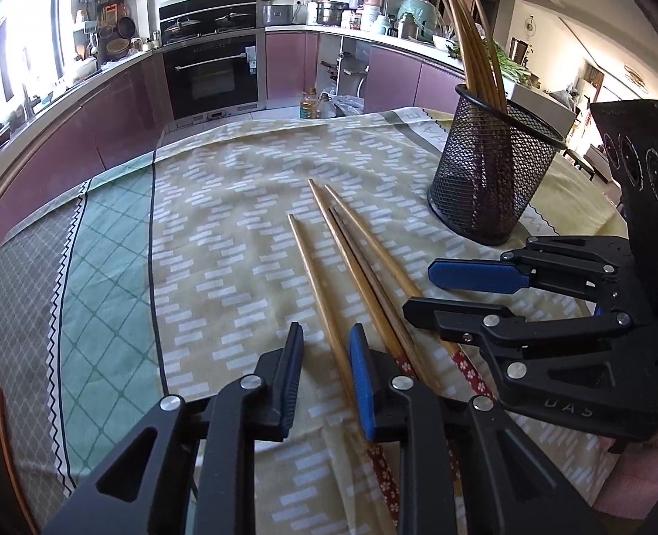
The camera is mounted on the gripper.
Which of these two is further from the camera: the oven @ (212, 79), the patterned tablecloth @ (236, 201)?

oven

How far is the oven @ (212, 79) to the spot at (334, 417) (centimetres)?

237.1

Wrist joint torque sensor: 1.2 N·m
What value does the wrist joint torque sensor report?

1.2 N·m

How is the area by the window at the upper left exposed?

It is overexposed and very bright.

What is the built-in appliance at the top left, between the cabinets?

An oven.

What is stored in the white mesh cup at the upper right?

The mesh cup is black; it holds chopsticks.

